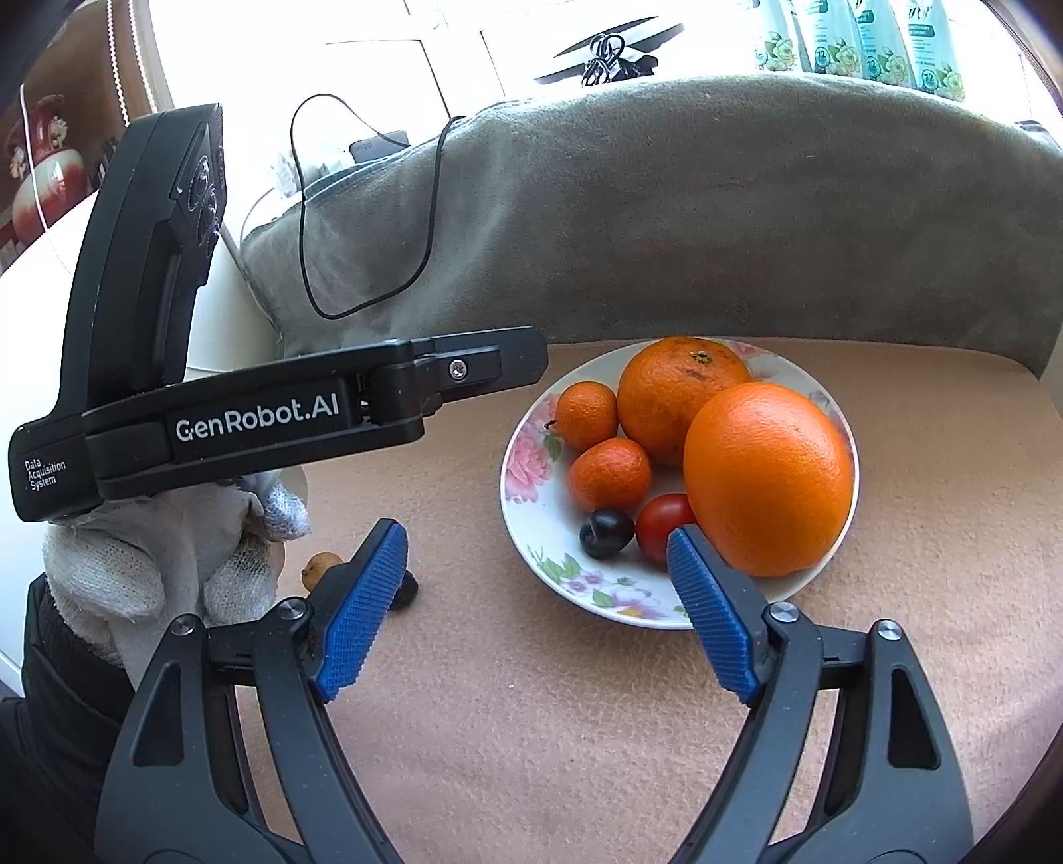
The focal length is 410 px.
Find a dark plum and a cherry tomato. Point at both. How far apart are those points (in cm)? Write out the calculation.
Dark plum: at (605, 532), depth: about 16.7 cm
Cherry tomato: at (665, 519), depth: about 16.3 cm
Offset in the image plane: about 2.6 cm
Depth offset = 16.7 - 16.3 = 0.4 cm
Total distance = sqrt(offset in the image plane^2 + depth offset^2) = sqrt(2.6^2 + 0.4^2) = 2.6 cm
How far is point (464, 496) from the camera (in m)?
0.247
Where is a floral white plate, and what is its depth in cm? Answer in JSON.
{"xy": [525, 492], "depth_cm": 20.2}
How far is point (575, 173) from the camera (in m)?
0.203
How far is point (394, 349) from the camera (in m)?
0.073
